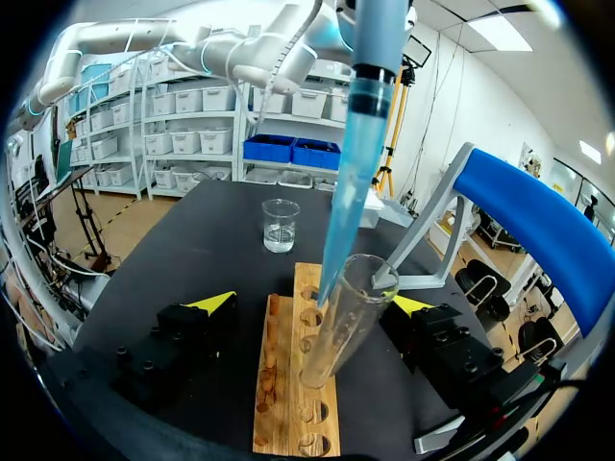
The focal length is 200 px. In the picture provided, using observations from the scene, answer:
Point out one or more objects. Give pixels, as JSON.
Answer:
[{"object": "glass test tube", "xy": [336, 327]}]

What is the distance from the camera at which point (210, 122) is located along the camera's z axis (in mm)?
1848

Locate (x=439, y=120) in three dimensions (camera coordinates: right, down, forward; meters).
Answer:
(1.618, -1.317, 1.940)

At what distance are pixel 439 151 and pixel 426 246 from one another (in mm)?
2414

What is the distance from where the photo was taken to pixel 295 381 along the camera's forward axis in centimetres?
12.1

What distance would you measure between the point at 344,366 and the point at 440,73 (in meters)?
2.92

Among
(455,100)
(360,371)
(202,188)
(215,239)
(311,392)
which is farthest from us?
(455,100)

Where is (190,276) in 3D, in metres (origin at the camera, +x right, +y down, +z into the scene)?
(-0.199, 0.085, 0.283)

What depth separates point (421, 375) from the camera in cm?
18.7

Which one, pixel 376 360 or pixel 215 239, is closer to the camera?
pixel 376 360

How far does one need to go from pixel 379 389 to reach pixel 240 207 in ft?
1.57

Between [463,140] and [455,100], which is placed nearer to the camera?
[455,100]

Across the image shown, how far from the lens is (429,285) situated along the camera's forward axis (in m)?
0.33

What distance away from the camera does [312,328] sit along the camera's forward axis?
16.5 cm

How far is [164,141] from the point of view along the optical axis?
1523mm

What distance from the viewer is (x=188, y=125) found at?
1.83 meters

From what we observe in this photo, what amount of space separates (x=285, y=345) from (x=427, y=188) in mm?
2858

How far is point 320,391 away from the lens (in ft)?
0.37
